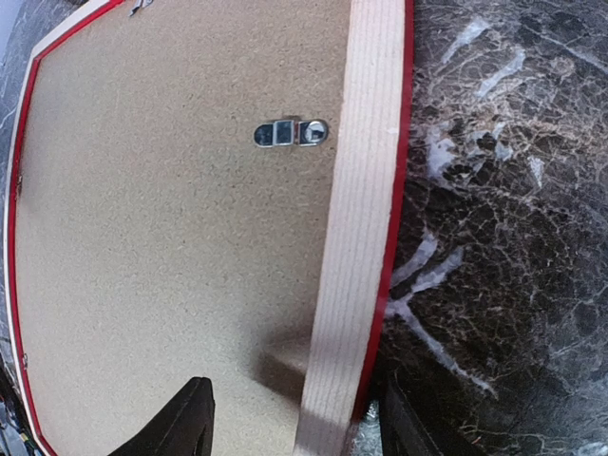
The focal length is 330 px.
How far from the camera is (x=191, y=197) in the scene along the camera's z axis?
0.115m

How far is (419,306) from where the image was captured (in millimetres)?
92

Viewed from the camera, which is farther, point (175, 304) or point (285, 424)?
point (175, 304)

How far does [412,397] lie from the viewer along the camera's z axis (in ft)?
0.247

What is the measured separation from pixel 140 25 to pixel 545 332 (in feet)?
0.710

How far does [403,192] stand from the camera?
0.309 feet

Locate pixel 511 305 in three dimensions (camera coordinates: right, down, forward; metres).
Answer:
(0.063, 0.023, 0.079)

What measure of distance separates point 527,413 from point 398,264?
0.068m

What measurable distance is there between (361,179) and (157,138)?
0.090 meters

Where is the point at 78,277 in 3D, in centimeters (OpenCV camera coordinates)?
(-12.5, 2.8, 15.7)

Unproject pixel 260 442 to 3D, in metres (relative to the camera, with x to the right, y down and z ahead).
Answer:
(-0.013, 0.081, 0.105)

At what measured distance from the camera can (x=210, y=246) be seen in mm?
112

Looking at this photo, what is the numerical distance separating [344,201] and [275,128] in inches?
1.37

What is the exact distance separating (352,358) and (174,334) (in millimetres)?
77

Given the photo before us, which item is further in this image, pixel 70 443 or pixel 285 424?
pixel 70 443

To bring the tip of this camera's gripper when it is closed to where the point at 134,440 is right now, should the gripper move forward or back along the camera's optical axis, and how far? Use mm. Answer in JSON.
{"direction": "back", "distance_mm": 37}

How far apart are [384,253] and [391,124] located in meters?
0.032

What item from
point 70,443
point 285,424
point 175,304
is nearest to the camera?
point 285,424

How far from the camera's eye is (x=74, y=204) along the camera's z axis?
15.8 cm

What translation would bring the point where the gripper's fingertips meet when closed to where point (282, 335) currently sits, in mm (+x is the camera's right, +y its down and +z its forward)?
(-4, -18, 6)

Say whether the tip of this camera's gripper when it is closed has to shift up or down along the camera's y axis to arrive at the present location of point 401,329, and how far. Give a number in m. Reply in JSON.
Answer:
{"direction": "up", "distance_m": 0.021}

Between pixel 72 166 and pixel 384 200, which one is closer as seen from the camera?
pixel 384 200

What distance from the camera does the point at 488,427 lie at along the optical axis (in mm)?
80

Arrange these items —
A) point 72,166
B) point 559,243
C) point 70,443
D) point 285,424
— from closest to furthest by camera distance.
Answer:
point 559,243
point 285,424
point 72,166
point 70,443

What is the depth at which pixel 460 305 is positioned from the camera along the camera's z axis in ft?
0.284

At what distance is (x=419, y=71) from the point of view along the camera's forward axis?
0.090m

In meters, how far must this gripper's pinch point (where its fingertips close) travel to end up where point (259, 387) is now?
0.017
